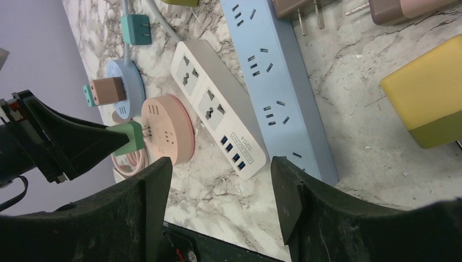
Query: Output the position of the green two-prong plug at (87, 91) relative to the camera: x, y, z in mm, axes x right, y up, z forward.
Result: (-257, 73, 415)
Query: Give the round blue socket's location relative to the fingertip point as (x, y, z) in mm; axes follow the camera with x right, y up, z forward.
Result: (-179, 62, 266)
